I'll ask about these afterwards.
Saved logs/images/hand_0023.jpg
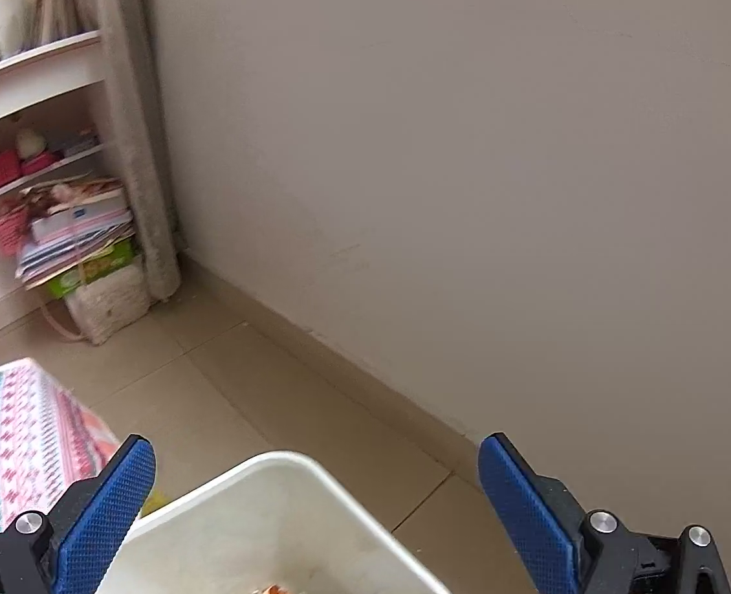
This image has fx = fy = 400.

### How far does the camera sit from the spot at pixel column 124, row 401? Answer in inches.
The camera is 26.9 inches from the spot at pixel column 124, row 401.

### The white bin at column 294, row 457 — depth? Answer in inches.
About 11.9 inches.

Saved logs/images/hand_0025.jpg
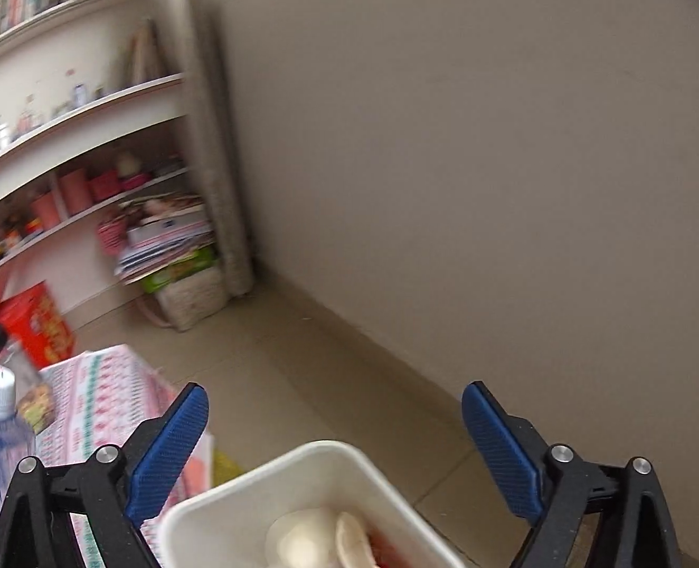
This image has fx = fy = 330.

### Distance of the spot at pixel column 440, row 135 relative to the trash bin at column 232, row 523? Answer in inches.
About 20.0 inches, straight-line.

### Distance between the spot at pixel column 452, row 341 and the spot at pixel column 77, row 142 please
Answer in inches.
I'd say 38.5 inches.

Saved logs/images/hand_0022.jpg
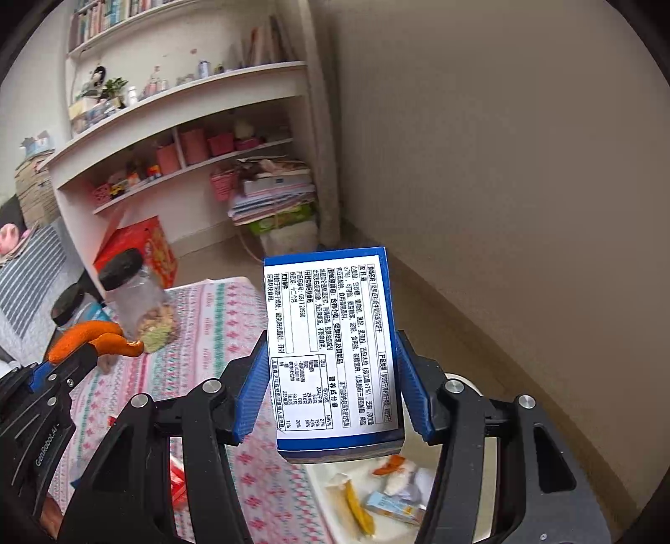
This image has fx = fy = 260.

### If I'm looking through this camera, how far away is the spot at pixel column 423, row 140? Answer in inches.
The spot at pixel column 423, row 140 sits about 20.9 inches away.

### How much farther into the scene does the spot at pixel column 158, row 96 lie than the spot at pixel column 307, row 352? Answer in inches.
About 14.3 inches.

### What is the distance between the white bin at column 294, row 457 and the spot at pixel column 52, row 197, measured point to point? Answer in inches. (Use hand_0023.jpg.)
Around 33.8 inches, point to point.

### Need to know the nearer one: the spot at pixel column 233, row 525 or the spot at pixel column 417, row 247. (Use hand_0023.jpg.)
The nearer one is the spot at pixel column 233, row 525.

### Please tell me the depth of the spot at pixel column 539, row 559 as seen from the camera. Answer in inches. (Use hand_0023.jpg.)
Roughly 2.6 inches.

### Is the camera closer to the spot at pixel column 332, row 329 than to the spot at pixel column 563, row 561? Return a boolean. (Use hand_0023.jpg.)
false

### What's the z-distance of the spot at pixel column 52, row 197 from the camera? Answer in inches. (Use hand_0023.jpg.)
It's about 27.4 inches away.

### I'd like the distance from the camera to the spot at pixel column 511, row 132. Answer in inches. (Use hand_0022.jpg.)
About 12.6 inches from the camera.

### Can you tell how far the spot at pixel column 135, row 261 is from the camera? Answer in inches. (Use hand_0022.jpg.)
12.1 inches, roughly.

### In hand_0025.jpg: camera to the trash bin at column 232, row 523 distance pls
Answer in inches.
Around 10.2 inches.

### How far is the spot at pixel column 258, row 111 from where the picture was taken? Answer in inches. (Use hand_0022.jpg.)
36.7 inches.

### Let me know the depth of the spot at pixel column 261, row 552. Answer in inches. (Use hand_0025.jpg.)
Roughly 12.4 inches from the viewpoint.

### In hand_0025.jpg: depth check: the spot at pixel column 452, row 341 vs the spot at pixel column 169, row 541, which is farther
the spot at pixel column 452, row 341

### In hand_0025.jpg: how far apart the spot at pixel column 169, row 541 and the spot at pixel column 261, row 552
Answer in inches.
Close to 7.1 inches.

